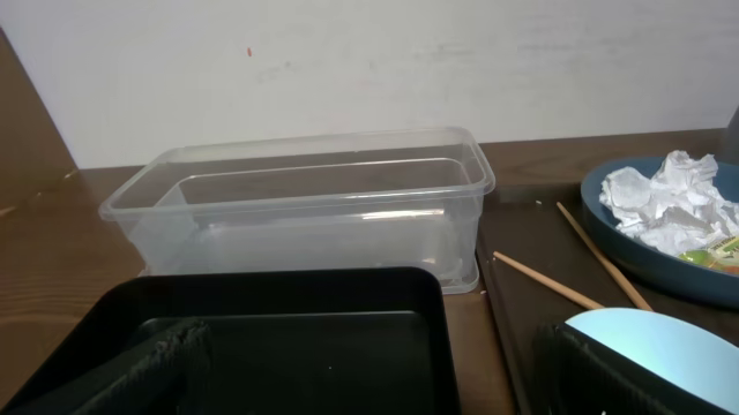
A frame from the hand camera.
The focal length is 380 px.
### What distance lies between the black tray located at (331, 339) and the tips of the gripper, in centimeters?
~21.2 cm.

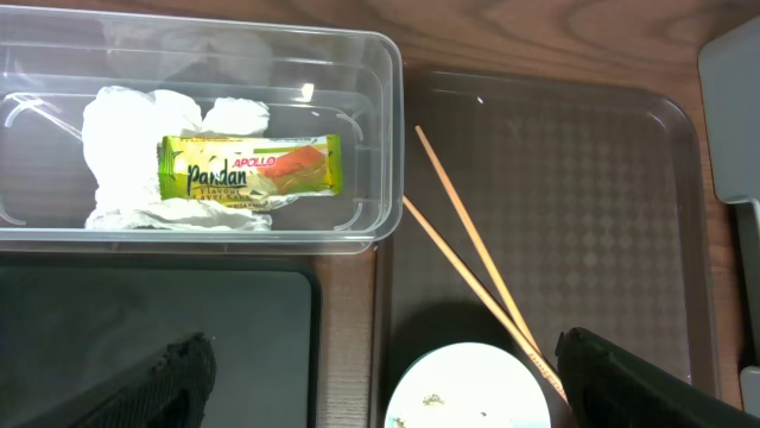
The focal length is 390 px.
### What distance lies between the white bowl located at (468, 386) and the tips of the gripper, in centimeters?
~24.2 cm.

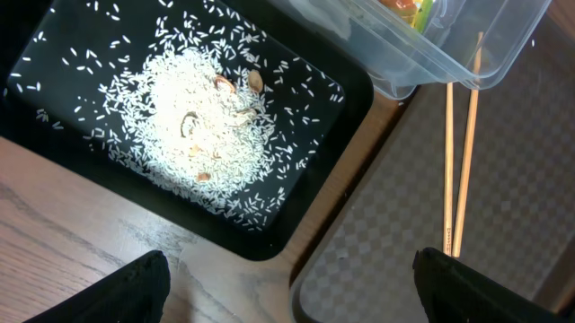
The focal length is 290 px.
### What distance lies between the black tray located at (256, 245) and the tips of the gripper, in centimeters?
~17.9 cm.

